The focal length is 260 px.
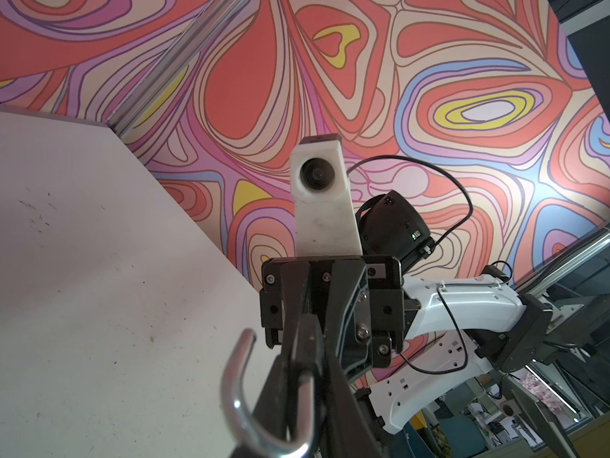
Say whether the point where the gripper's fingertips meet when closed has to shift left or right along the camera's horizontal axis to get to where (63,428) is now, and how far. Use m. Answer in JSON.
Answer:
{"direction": "left", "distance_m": 0.218}

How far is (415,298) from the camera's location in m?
0.31

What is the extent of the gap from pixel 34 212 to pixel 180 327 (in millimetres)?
237

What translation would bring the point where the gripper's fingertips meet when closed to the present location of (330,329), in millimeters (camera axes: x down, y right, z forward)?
(-5, 13, 26)

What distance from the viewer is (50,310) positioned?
10.99 inches

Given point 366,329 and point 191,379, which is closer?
point 366,329

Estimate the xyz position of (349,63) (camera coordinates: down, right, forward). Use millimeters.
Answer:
(-372, 107, 610)

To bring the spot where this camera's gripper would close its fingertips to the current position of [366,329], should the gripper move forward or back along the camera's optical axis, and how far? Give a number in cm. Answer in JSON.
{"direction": "forward", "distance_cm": 6.9}

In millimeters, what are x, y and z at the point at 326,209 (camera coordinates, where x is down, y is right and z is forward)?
(-12, 14, 171)

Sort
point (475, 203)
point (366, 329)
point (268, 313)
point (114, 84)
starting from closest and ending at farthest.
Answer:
point (366, 329)
point (268, 313)
point (114, 84)
point (475, 203)

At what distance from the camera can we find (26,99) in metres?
0.44

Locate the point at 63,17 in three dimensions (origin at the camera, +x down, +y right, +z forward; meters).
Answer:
(-0.303, -0.372, 0.388)

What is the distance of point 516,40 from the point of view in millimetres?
589

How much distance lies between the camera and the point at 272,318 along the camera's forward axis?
0.19 meters

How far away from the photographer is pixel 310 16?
23.30 inches

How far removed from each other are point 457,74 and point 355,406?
753 millimetres

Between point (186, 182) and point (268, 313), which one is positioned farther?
point (186, 182)

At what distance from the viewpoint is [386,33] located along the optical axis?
59.5 centimetres

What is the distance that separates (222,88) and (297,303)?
0.64 meters

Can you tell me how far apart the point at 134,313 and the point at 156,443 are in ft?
0.50

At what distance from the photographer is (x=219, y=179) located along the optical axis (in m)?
0.68

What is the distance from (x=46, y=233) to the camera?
1.069ft

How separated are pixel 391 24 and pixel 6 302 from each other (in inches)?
31.13

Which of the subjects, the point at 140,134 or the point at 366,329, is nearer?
the point at 366,329

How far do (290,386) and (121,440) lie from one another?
30.0cm

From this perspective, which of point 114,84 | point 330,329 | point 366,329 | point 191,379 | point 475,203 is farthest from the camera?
point 475,203

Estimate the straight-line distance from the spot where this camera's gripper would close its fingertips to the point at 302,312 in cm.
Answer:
4.1
